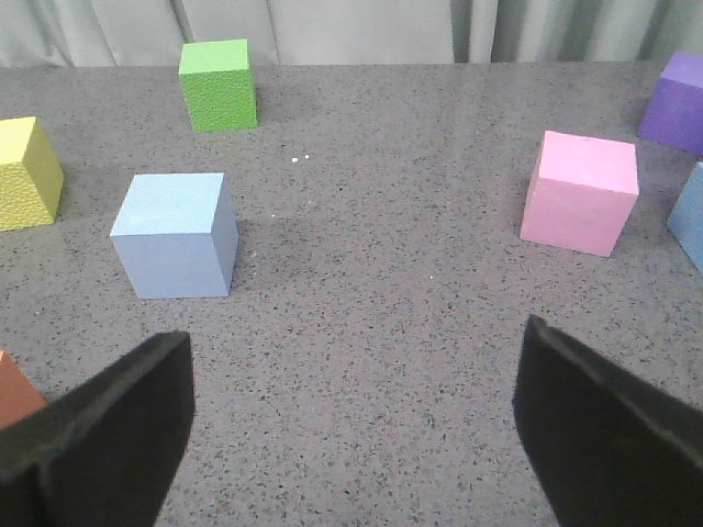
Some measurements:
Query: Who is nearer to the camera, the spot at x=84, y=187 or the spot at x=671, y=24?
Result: spot at x=84, y=187
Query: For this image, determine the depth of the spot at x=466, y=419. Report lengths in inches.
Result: 11.9
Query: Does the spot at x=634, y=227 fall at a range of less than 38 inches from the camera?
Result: yes
